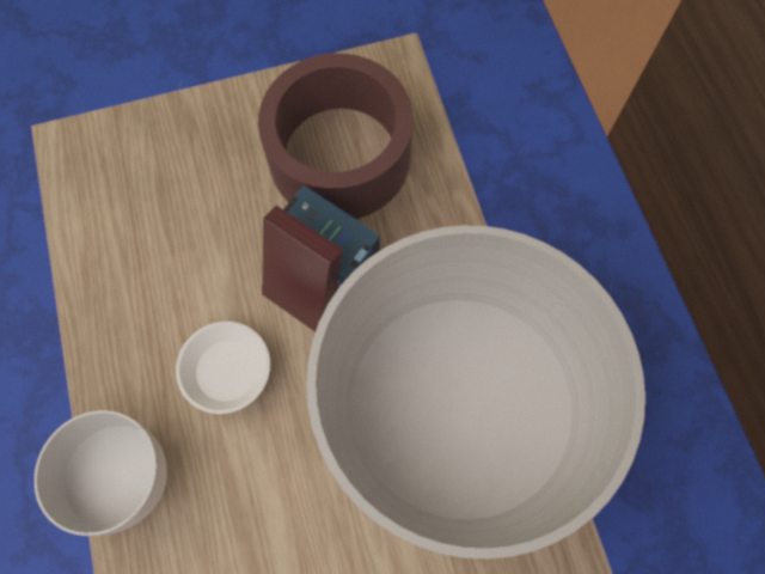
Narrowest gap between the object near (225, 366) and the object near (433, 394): 4.0 centimeters
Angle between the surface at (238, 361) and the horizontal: 0°
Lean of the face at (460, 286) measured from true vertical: 20°
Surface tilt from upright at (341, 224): 90°
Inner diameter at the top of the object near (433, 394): 16.3 centimeters
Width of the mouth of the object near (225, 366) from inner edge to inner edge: 5.3 centimeters
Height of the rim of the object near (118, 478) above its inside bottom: 3.1 centimeters
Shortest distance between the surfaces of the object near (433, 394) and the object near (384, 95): 5.5 centimeters
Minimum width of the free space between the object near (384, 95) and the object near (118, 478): 16.8 centimeters
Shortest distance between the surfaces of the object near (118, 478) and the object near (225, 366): 2.8 centimeters
